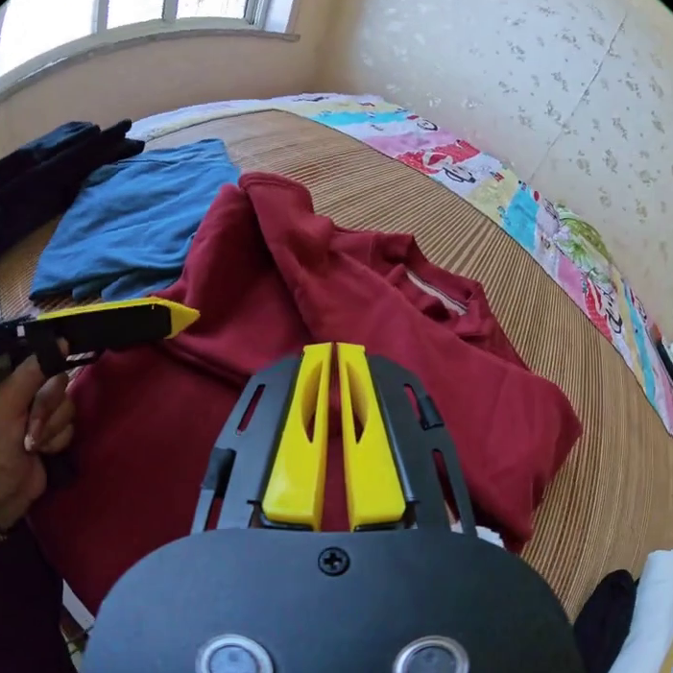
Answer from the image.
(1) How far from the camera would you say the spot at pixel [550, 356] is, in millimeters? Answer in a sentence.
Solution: Relative to the camera, the spot at pixel [550, 356] sits at a depth of 378 millimeters.
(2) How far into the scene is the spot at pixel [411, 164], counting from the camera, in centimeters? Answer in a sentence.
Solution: In camera coordinates, the spot at pixel [411, 164] has a depth of 65.6 centimeters.
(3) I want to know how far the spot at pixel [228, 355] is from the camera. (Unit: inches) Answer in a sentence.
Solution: The camera is separated from the spot at pixel [228, 355] by 8.7 inches.
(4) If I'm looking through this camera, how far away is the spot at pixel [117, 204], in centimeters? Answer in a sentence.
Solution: The distance from the camera to the spot at pixel [117, 204] is 28.6 centimeters.
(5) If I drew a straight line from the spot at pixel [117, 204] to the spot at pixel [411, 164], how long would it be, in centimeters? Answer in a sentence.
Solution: A string stretched from the spot at pixel [117, 204] to the spot at pixel [411, 164] would measure 70.4 centimeters.
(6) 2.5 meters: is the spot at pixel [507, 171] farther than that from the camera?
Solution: no
